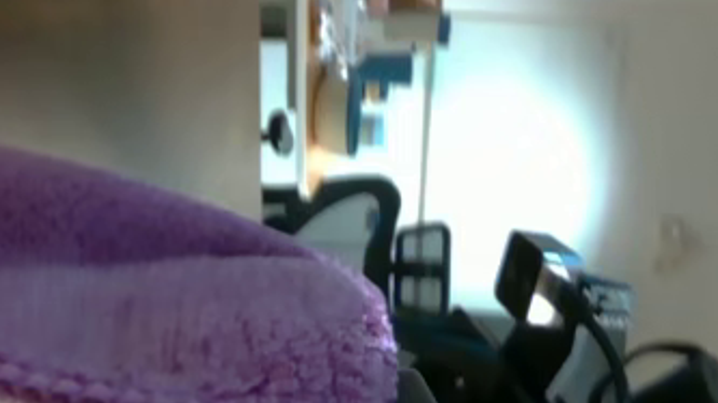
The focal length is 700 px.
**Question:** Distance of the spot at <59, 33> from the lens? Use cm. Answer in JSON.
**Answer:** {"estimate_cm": 43.7}

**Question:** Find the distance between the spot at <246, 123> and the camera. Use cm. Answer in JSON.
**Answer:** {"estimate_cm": 90.7}

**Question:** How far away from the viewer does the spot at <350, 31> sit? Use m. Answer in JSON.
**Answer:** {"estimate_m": 1.429}

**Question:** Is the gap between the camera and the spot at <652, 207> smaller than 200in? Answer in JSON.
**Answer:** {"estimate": true}

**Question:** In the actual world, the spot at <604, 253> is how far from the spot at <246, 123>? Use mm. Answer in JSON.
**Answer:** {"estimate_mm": 3037}

